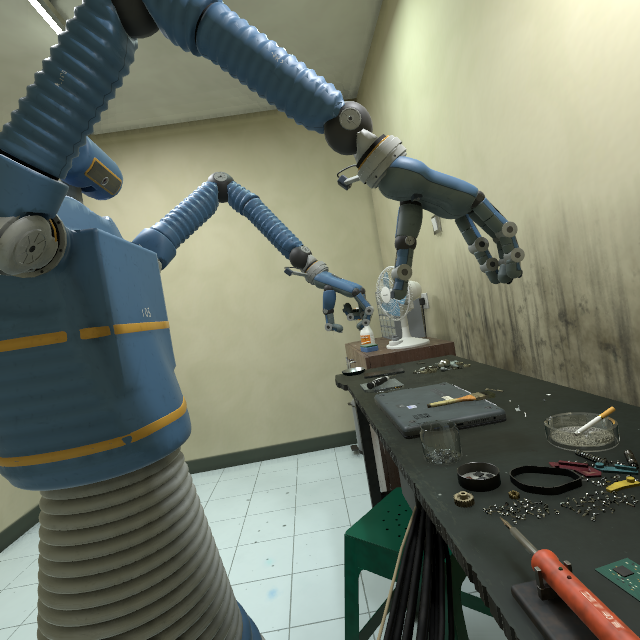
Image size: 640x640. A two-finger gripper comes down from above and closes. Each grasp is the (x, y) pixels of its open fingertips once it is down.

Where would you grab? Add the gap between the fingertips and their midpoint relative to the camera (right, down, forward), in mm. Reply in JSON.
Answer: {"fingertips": [[458, 490], [507, 481]], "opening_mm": 75, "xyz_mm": [241, 245, 583]}

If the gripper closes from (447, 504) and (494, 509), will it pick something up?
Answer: No

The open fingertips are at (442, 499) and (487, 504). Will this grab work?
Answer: Yes

